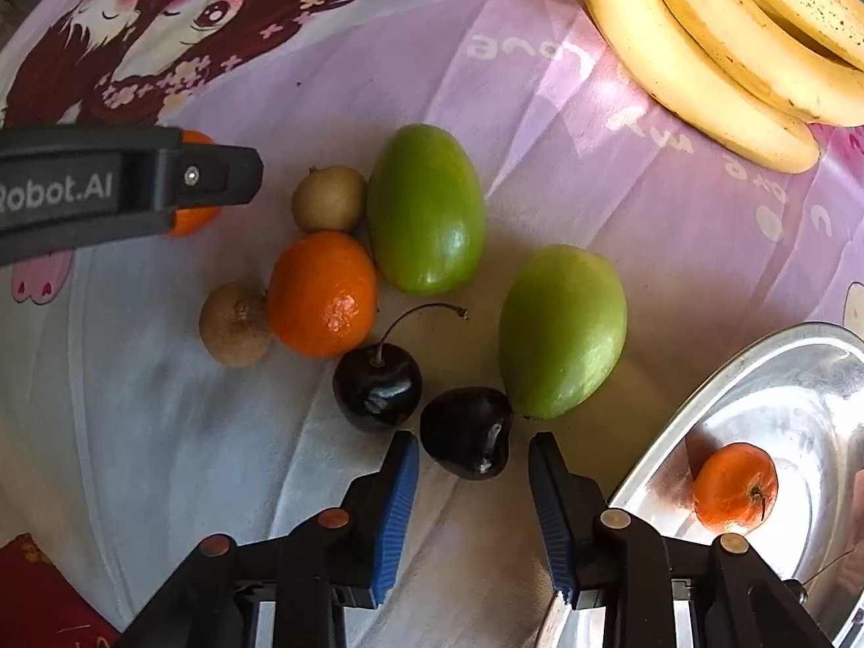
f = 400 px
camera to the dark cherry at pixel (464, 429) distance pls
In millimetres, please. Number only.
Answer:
111
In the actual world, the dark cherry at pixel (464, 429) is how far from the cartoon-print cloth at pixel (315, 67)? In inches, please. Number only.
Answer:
6.0
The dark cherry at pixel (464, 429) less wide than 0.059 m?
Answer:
yes
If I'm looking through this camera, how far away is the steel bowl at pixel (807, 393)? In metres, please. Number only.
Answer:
0.141
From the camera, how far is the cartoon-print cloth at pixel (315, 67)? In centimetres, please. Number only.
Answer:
13.0
